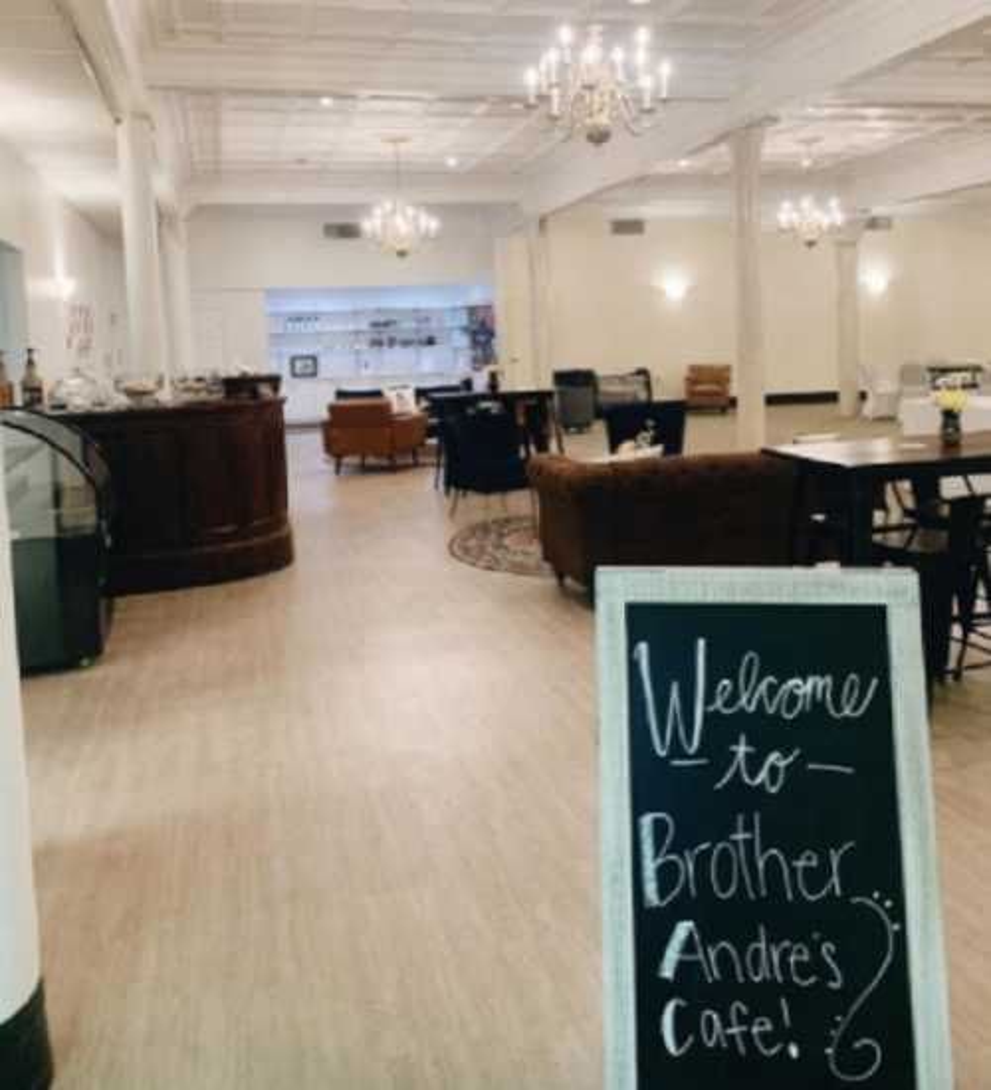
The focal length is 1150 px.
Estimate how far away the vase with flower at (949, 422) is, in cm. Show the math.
Edge pixels: (950, 387), (950, 449)
Physical size: about 26.6 cm
Size in pixels = 449 - 387 = 62 px
Distance = focal length * physical size / size in pixels = 1150 * 26.6 / 62 = 493.4 cm
